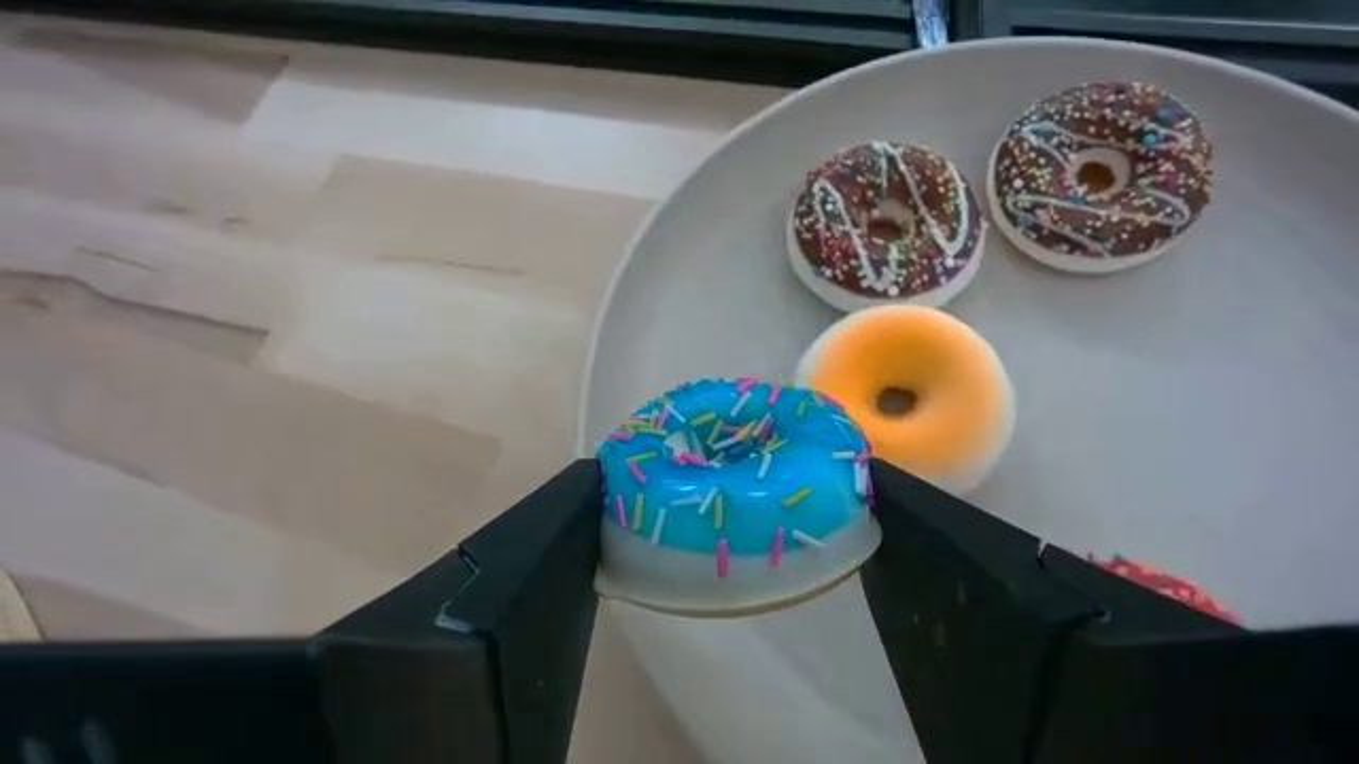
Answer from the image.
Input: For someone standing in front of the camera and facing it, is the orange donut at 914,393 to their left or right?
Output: Left
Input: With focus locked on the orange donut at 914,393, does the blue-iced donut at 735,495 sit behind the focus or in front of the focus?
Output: In front of the focus
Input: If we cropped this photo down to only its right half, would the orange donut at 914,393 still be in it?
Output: Yes
